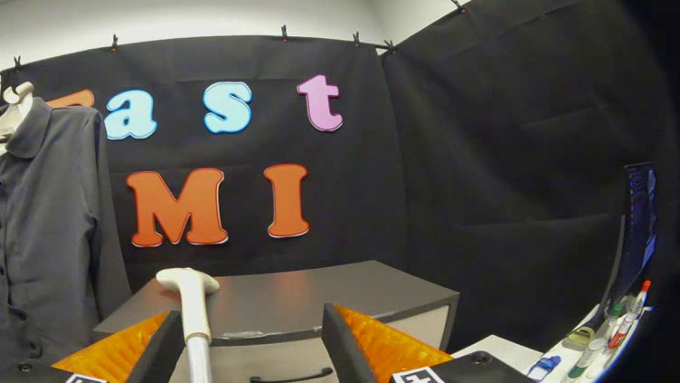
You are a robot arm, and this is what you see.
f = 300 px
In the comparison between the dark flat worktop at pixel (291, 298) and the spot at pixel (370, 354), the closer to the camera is the spot at pixel (370, 354).
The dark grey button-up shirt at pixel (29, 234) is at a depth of 11.2 inches.
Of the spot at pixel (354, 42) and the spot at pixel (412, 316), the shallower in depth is the spot at pixel (412, 316).
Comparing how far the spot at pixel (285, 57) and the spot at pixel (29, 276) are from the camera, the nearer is the spot at pixel (29, 276).
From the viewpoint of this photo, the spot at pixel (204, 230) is 39.7 inches away.
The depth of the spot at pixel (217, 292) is 19.5 inches.
